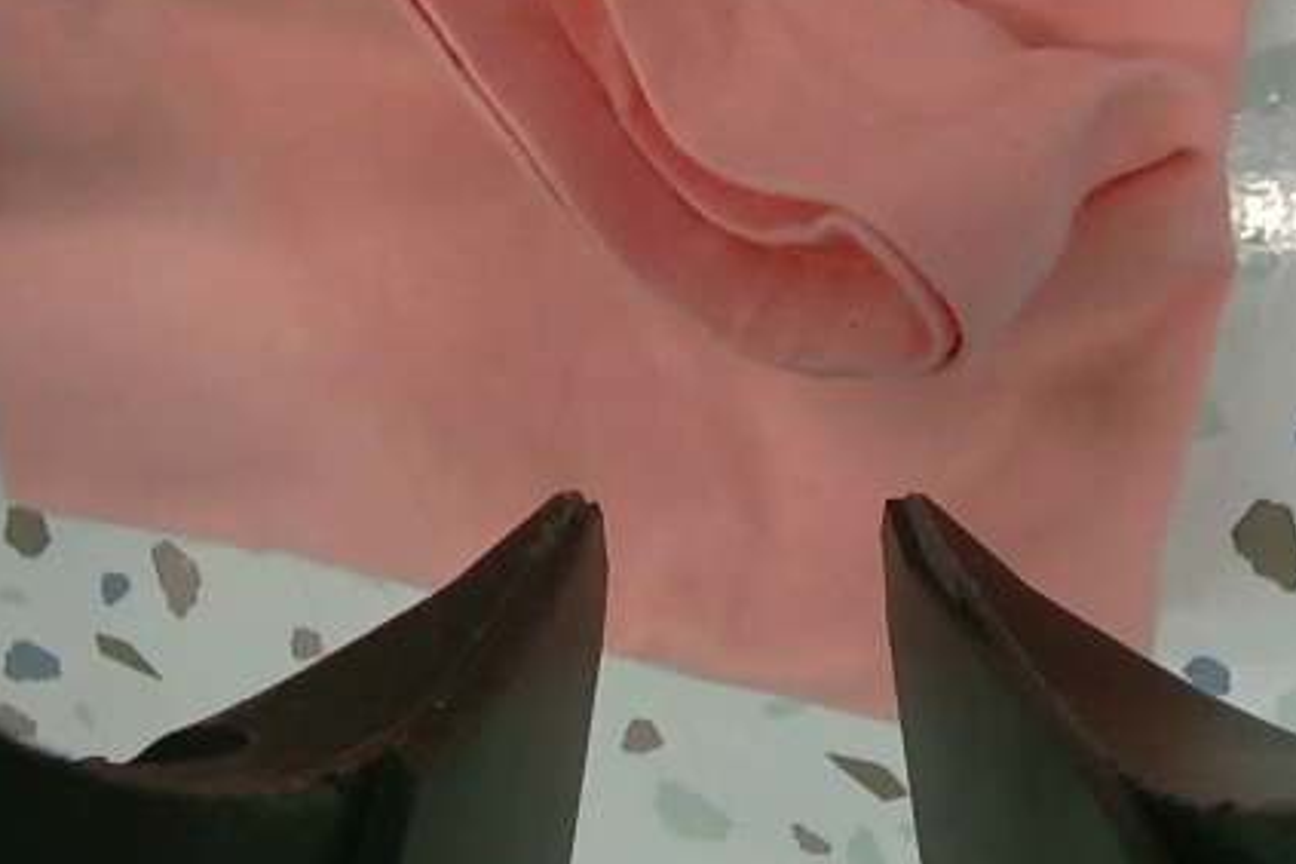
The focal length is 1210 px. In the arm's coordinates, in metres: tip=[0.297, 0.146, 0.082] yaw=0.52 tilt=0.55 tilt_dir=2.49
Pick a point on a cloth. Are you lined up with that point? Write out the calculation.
Cloth: at (641, 62)
Where the gripper would land: (814, 369)
Gap right in the image ≈ -0.020 m
Gap up in the image ≈ 0.051 m
Image right, in the arm's axes = (cos(yaw), sin(yaw)) = (cos(0.52), sin(0.52)) = (0.868, 0.497)
Image up, in the arm's axes = (-sin(yaw), cos(yaw)) = (-0.497, 0.868)
Move = gap right × image right + gap up × image up = -0.020 × (0.868, 0.497) + 0.051 × (-0.497, 0.868) = (-0.043, 0.034) m
New position = tip + move = (0.297, 0.146) + (-0.043, 0.034) = (0.254, 0.180) m
Distance to move = √((-0.043)² + 0.034²) = 0.055 m
Lined up (within 0.02 m)? 0.055 ≥ 0.02, so no
